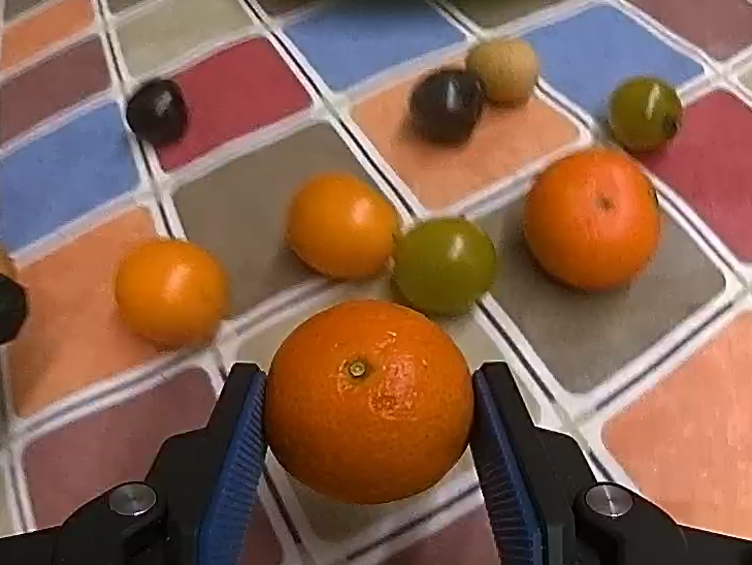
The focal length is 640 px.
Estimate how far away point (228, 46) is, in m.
0.295
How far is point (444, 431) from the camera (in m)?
0.103
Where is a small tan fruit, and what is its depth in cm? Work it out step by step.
Location: (502, 71)
Opposite edges: (486, 39), (528, 101)
Size in the image = sqrt((528 - 486)**2 + (101 - 39)**2) = 75 px
True size ~ 2.8 cm
Distance = focal length * true size / size in the image = 640 * 2.8 / 75 = 23.9 cm
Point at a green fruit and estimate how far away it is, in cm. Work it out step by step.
Location: (444, 265)
Opposite edges: (391, 268), (497, 268)
Size in the image = 497 - 391 = 106 px
True size ~ 3.0 cm
Distance = focal length * true size / size in the image = 640 * 3.0 / 106 = 18.1 cm
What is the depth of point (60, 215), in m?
0.235
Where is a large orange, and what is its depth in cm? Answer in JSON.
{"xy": [369, 402], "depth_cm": 10.1}
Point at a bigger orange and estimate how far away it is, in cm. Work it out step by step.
Location: (591, 219)
Opposite edges: (570, 154), (613, 289)
Size in the image = sqrt((613 - 570)**2 + (289 - 154)**2) = 142 px
True size ~ 4.0 cm
Distance = focal length * true size / size in the image = 640 * 4.0 / 142 = 18.0 cm
